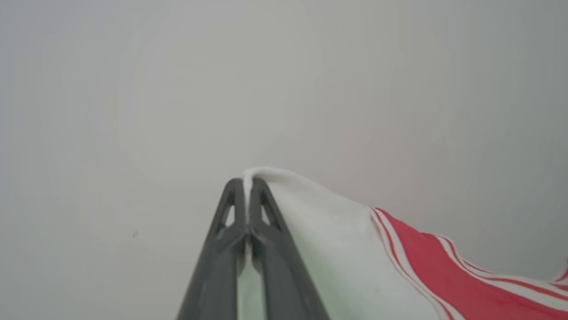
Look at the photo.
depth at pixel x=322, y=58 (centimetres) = 40.6
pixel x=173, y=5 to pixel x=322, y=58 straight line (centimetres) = 20.5
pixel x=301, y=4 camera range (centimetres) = 38.2
